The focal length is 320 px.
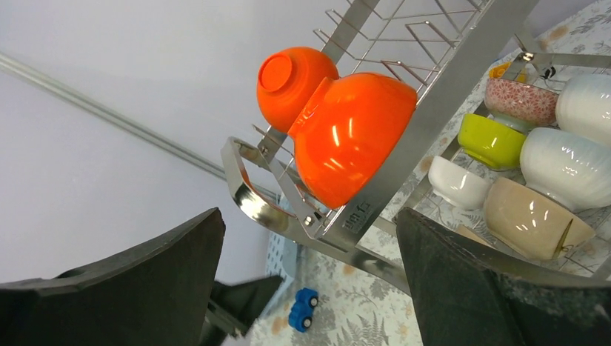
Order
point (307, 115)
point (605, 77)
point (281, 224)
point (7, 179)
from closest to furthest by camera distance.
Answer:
point (307, 115), point (281, 224), point (605, 77), point (7, 179)

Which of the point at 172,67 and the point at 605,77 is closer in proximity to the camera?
the point at 605,77

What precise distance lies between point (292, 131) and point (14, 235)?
2.654 ft

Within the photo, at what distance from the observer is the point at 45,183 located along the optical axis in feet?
2.578

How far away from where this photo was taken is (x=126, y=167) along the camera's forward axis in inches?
36.34

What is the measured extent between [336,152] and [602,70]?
1.740ft

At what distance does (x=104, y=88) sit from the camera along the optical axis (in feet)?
2.827

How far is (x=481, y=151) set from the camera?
1.468 feet

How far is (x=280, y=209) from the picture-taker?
26.9 centimetres

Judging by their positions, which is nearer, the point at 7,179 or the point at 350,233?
the point at 350,233

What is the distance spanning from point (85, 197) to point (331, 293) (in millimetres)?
668

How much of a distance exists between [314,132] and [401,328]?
47.5 centimetres

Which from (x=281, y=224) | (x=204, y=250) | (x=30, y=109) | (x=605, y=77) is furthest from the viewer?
(x=30, y=109)

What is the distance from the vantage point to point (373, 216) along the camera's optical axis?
0.767 feet

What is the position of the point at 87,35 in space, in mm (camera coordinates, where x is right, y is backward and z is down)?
(-499, -736, -313)

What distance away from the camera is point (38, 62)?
80.8cm

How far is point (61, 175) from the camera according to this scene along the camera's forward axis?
81.3 centimetres

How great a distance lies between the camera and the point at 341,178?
8.30 inches

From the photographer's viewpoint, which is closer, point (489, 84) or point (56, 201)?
point (489, 84)

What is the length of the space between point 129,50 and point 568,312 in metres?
0.895

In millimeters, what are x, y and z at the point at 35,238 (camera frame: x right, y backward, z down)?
(-616, -732, 150)

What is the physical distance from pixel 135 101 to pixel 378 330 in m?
0.835

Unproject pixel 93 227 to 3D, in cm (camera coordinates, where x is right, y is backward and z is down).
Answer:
(-53.5, -81.1, 13.9)
